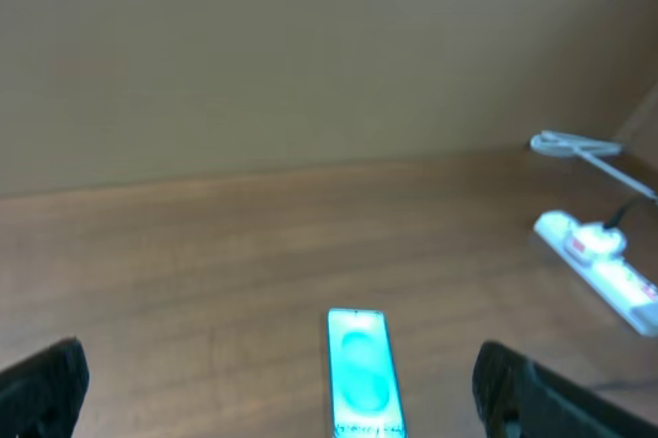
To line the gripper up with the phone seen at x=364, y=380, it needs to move 0.08 metres right.
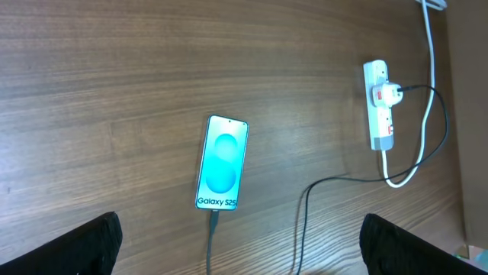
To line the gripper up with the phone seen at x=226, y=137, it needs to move 0.03 metres left.
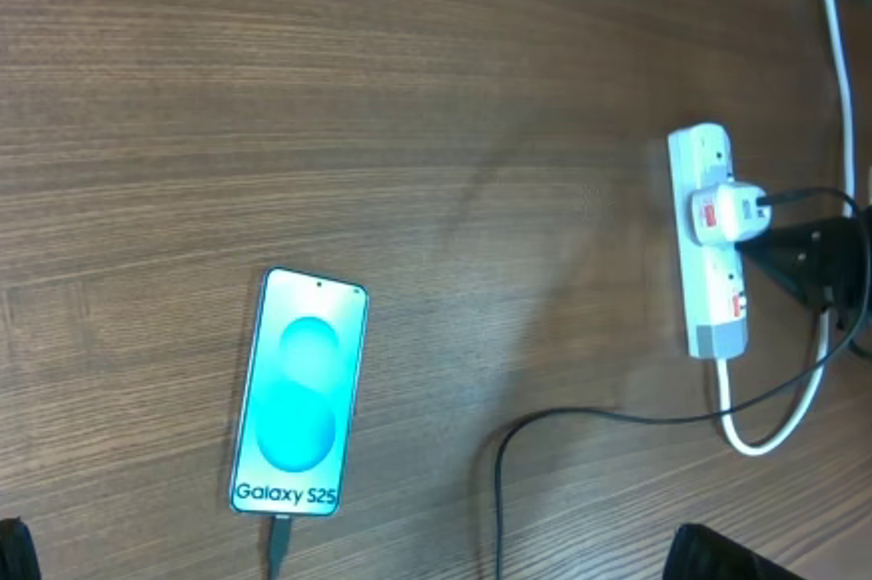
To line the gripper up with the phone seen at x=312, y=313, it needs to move 0.03 metres left.
